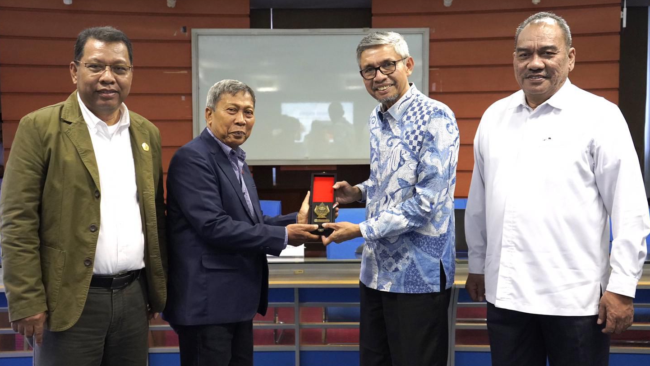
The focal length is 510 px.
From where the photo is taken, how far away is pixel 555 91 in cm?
167

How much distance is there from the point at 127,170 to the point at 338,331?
1.47 meters

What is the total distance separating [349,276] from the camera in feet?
8.47

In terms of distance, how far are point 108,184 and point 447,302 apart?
1250mm

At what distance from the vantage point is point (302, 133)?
18.7 feet

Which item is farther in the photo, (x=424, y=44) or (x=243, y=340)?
(x=424, y=44)

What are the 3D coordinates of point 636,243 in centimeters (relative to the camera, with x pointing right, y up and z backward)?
(93, -18, -152)

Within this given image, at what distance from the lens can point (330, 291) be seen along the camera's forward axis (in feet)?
8.69

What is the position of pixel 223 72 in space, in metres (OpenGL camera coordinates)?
(-1.11, 1.21, -5.54)

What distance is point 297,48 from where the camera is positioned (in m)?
5.60

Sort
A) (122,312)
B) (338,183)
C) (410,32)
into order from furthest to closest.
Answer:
(410,32) > (338,183) > (122,312)

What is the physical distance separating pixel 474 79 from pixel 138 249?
4.56 m

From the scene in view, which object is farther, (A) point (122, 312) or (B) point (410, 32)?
(B) point (410, 32)

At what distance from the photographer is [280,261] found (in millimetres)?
2601

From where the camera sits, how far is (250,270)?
6.28 feet

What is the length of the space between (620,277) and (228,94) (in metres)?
1.44

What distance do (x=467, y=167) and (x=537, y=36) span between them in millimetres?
4019

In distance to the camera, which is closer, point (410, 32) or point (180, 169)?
point (180, 169)

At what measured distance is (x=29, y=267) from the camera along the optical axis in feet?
5.09

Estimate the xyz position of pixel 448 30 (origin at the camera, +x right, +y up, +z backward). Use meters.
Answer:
(1.33, 1.64, -5.45)

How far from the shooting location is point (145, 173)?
1.79 metres

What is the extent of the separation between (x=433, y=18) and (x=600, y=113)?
4.18 m

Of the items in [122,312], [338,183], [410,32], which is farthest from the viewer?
[410,32]
